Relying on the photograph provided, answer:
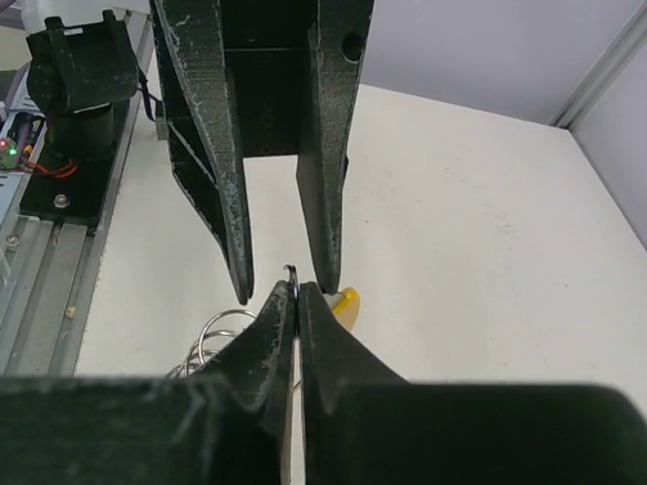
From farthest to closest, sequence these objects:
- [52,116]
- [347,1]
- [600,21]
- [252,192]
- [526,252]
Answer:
[600,21] > [526,252] > [252,192] > [52,116] > [347,1]

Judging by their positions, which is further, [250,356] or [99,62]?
[99,62]

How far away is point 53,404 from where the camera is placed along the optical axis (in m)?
0.03

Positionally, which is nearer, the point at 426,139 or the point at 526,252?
the point at 526,252

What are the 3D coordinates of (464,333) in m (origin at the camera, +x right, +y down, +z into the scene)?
(0.143, 0.092, 0.516)

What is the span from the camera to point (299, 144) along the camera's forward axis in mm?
183

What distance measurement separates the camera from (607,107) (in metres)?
0.83

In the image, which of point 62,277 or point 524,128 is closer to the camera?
point 62,277

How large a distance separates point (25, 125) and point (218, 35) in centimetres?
46.2

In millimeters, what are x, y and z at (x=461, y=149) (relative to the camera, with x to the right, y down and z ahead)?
(199, -135, 732)

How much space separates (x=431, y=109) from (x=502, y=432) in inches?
31.23

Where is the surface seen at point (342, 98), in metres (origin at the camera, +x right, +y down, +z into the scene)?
(0.006, -0.047, 0.164)

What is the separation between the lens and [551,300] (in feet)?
1.93

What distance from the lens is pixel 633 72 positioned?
2.607ft

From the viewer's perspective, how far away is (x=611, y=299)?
621 mm

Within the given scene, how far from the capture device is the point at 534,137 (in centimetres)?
82.4

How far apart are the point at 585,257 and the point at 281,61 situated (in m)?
0.61

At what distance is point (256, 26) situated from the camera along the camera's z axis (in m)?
0.16

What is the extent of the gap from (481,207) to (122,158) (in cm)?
44.4

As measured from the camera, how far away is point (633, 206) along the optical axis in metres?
0.77

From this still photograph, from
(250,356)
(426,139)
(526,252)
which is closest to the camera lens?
(250,356)

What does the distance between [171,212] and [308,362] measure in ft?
1.44

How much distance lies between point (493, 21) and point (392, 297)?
19.87 inches
